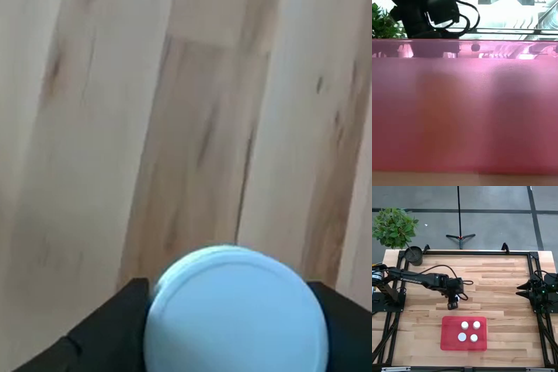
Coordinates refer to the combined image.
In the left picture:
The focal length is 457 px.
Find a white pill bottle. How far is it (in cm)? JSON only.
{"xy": [235, 338], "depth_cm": 8.4}
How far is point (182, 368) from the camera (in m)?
0.08
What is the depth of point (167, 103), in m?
0.18
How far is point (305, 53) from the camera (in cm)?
18.8
